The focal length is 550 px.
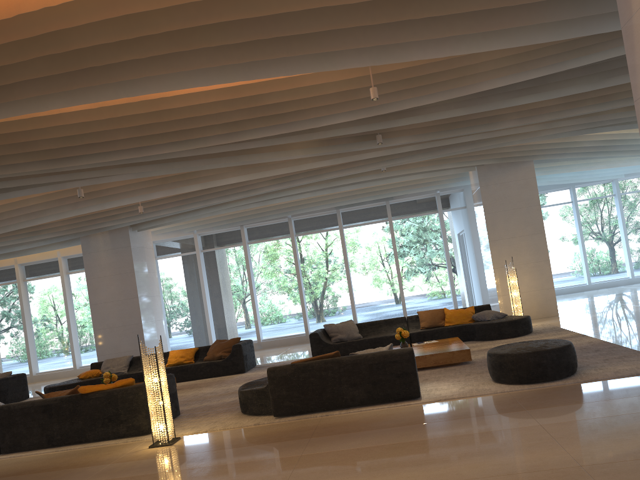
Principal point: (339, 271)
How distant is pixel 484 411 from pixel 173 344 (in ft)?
40.8

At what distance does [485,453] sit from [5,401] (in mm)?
10781

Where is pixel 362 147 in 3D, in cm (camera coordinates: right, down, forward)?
(38, -198, 882)

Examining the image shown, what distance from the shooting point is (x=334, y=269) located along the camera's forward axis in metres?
15.5

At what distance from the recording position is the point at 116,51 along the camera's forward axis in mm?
4982

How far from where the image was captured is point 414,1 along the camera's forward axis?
5.04 m

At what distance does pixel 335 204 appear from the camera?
48.2 ft

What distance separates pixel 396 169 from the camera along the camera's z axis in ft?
37.8

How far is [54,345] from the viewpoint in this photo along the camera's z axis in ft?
53.7

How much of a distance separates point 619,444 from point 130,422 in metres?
5.08

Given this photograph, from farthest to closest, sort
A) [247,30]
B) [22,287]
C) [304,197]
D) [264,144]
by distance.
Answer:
[22,287]
[304,197]
[264,144]
[247,30]

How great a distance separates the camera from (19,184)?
26.0ft

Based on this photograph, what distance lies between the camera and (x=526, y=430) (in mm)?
4425

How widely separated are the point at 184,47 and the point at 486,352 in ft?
20.2

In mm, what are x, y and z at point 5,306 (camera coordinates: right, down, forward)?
(-9946, 1031, 16541)

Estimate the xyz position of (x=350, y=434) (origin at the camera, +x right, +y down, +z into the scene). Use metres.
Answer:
(0.11, 1.50, 5.13)

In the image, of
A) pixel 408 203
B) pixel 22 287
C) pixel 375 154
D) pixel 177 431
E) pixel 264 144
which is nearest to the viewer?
pixel 177 431

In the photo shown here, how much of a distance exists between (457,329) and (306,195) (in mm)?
4682

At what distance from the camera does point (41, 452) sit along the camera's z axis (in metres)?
6.38

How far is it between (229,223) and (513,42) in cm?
1103

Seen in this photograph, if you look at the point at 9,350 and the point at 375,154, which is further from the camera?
the point at 9,350

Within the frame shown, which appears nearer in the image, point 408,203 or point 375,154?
point 375,154

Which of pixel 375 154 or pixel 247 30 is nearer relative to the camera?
pixel 247 30
